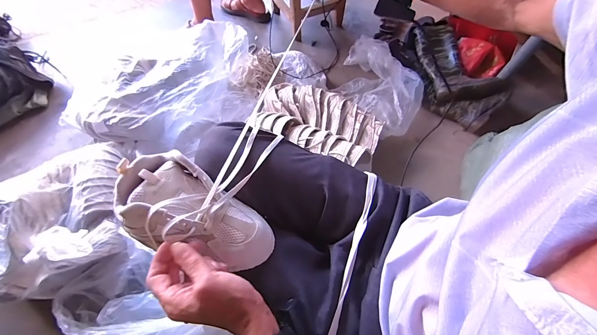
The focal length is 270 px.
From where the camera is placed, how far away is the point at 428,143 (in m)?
1.03

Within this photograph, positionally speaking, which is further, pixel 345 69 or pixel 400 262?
pixel 345 69

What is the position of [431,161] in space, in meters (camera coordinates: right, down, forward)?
(0.488, -0.023, 1.000)

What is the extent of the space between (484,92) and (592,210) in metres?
1.11

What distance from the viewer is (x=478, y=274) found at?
0.25 m

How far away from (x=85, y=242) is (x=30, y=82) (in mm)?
853

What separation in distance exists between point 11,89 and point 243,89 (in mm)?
898

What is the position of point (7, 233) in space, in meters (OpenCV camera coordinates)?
(-0.717, 0.163, 0.670)

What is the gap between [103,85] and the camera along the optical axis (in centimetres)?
94.2

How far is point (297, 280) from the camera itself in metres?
0.37

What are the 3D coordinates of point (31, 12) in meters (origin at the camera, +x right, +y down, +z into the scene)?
(-1.425, -0.828, 1.455)

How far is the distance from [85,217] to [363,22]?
1.45 metres

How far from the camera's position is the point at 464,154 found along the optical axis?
1.03m

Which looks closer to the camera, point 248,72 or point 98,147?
point 98,147

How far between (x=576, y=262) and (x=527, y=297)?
4.4 centimetres

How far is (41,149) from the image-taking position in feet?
3.39

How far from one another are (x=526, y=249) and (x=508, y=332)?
70 mm

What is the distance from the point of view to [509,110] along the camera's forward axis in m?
1.13

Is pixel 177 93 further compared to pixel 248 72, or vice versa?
pixel 248 72

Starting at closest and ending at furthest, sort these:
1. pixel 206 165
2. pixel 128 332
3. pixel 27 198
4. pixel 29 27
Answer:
1. pixel 206 165
2. pixel 128 332
3. pixel 27 198
4. pixel 29 27

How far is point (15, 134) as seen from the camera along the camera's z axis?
3.570 feet

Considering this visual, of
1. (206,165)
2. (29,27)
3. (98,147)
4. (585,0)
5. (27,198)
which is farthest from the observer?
(29,27)

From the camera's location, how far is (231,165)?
40.5 centimetres
